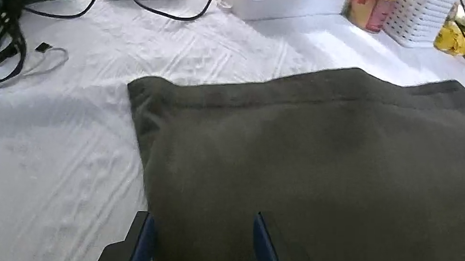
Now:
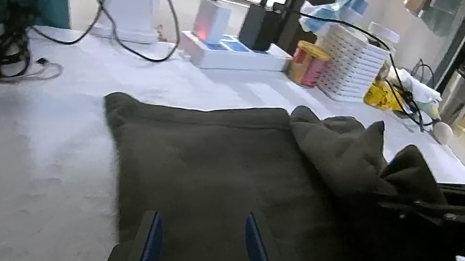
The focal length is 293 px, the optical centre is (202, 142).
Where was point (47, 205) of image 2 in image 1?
out of view
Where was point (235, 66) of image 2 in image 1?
[287, 13]
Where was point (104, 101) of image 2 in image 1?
[126, 92]
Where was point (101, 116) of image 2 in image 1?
[125, 113]
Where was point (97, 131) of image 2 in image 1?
[118, 138]
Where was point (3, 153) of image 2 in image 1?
[0, 195]
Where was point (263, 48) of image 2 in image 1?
out of view
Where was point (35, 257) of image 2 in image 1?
out of view
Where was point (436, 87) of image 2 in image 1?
out of view
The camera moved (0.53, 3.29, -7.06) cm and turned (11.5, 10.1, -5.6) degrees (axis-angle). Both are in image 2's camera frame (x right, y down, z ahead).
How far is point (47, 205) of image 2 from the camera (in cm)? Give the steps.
In image 1: out of view, so can't triangulate
Depth ≈ 16.2 cm
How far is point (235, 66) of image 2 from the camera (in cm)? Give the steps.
In image 1: (287, 13)
Lens distortion: too large to triangulate
Depth ≈ 40.5 cm
